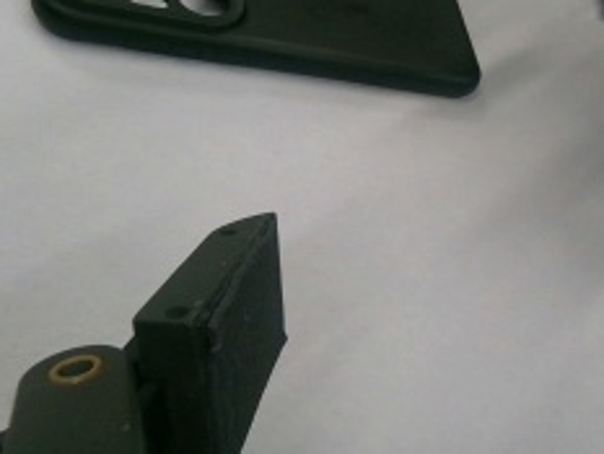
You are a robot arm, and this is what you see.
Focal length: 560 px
Q1. How far away does the spot at pixel 276,297 sit from the point where this was shot?
A1. I'd say 10.3 cm.

Q2. Estimate the distance that separates the spot at pixel 162,273 and the case located at 268,3.
A2. ~11.2 cm

Q3. In this image, is the case located at 268,3 over 45 cm away from the camera? Yes or no?
A3. No.

Q4. How far are the spot at pixel 229,156 and the spot at pixel 558,333 from each other?
A4. Estimated: 12.9 cm.

Q5. Which one is more in the foreground, the spot at pixel 200,37 or the spot at pixel 501,431?
A5. Pretty sure it's the spot at pixel 501,431.

